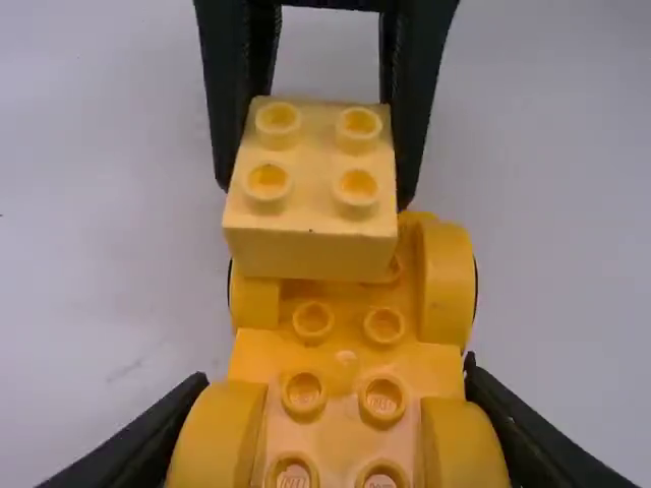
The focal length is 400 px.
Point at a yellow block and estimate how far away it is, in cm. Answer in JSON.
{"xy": [310, 208], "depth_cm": 7.3}
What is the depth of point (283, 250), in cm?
7.5
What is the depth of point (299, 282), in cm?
9.5
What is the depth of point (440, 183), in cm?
15.2
